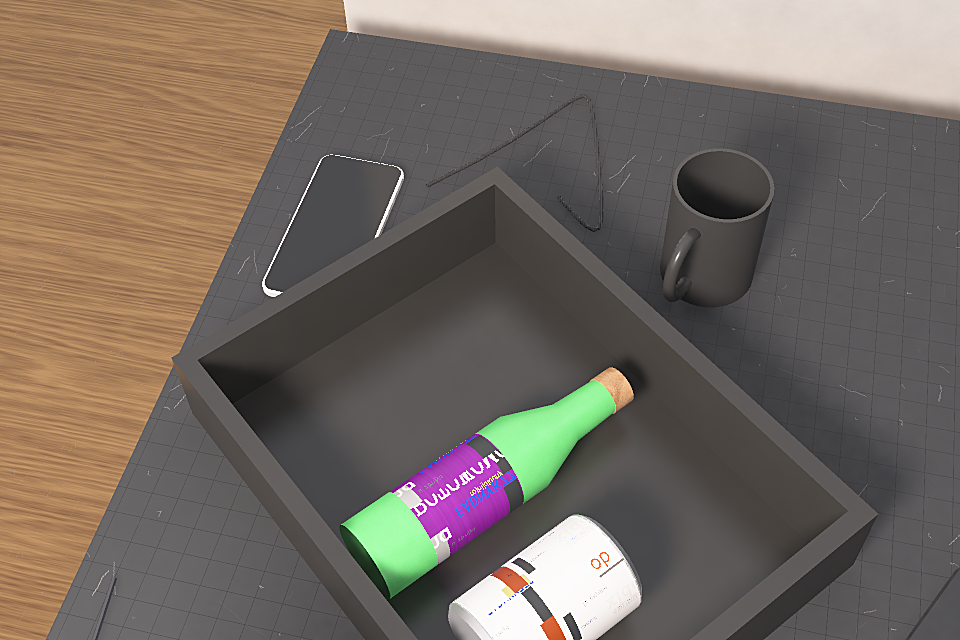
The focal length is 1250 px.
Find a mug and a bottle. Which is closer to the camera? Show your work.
Mug: at (711, 241), depth ~ 94.9 cm
Bottle: at (475, 485), depth ~ 85.2 cm
Comparison: 85.2 < 94.9
Closer: bottle
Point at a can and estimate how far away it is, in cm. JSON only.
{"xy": [553, 589], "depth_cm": 78.8}
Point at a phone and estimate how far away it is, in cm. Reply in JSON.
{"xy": [333, 218], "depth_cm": 106.8}
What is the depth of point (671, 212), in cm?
96.8
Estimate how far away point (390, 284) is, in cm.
99.5
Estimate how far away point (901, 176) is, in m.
1.094
